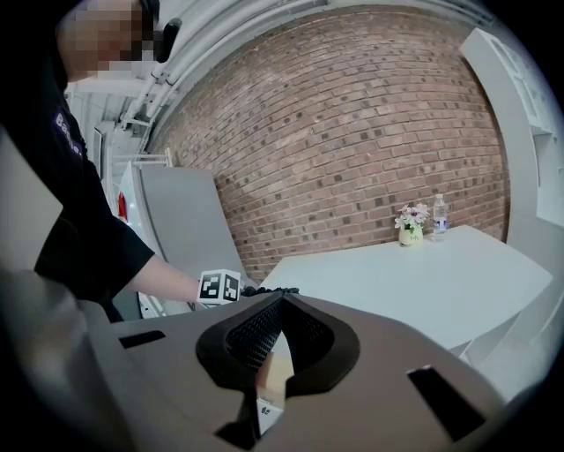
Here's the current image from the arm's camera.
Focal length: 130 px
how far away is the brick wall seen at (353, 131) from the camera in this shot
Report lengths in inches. 22.1 inches
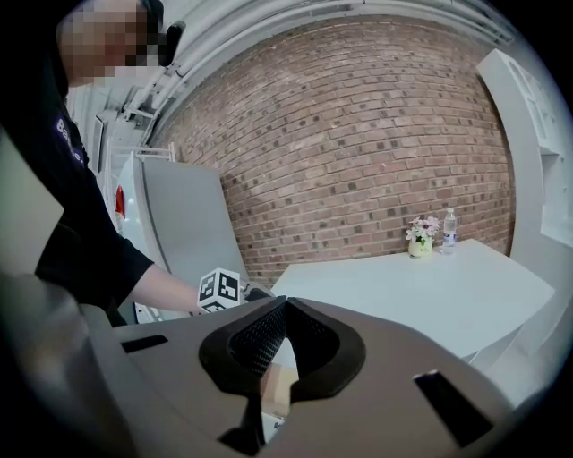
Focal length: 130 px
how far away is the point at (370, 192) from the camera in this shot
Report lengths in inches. 24.6 inches
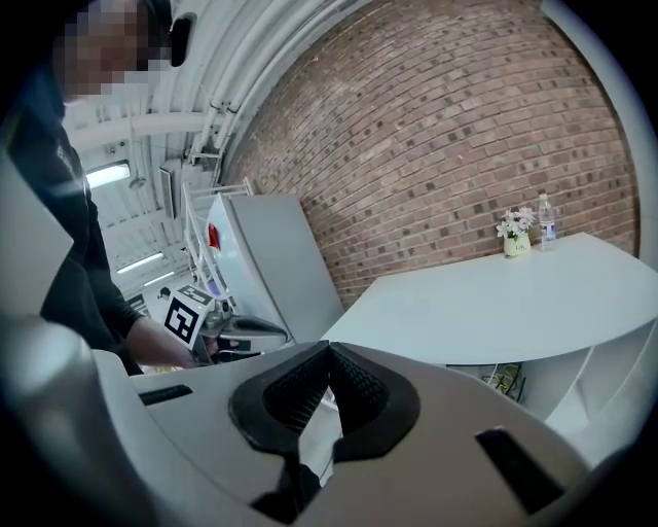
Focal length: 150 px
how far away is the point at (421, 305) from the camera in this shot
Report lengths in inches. 20.1 inches
